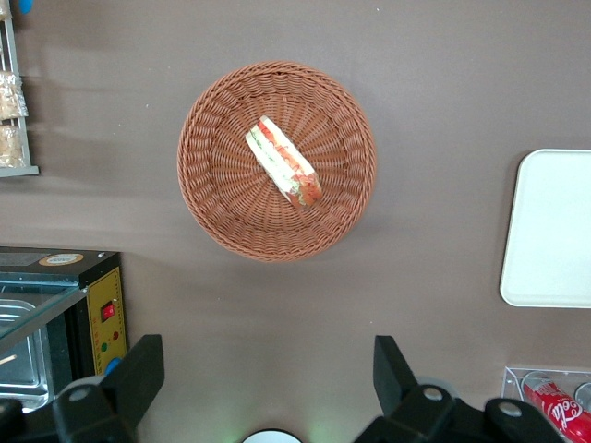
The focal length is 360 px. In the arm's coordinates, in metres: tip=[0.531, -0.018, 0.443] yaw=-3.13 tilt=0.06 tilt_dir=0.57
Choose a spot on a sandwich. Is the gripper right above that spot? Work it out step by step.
Sandwich: at (283, 161)
Spot straight below the gripper: (302, 206)
Error right in the picture ≈ -0.021 m
Error up in the picture ≈ 0.074 m
Picture right, in the arm's axes = (cos(yaw), sin(yaw)) = (cos(-3.13), sin(-3.13)) = (-1.000, -0.012)
Picture up, in the arm's axes = (-sin(yaw), cos(yaw)) = (0.012, -1.000)
Move = error right × picture right + error up × picture up = -0.021 × (-1.000, -0.012) + 0.074 × (0.012, -1.000) = (0.022, -0.074) m
Goal = tip + move = (0.531, -0.018) + (0.022, -0.074) = (0.553, -0.092) m
Distance to move = √(0.022² + (-0.074)²) = 0.077 m
Lined up (within 0.02 m)? 0.077 ≥ 0.02, so no
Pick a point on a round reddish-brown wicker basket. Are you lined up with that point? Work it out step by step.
Round reddish-brown wicker basket: at (213, 204)
Spot straight below the gripper: (302, 206)
Error right in the picture ≈ -0.142 m
Error up in the picture ≈ 0.006 m
Picture right, in the arm's axes = (cos(yaw), sin(yaw)) = (cos(-3.13), sin(-3.13)) = (-1.000, -0.012)
Picture up, in the arm's axes = (-sin(yaw), cos(yaw)) = (0.012, -1.000)
Move = error right × picture right + error up × picture up = -0.142 × (-1.000, -0.012) + 0.006 × (0.012, -1.000) = (0.142, -0.004) m
Goal = tip + move = (0.531, -0.018) + (0.142, -0.004) = (0.673, -0.022) m
Distance to move = √(0.142² + (-0.004)²) = 0.142 m
Lined up (within 0.02 m)? 0.142 ≥ 0.02, so no
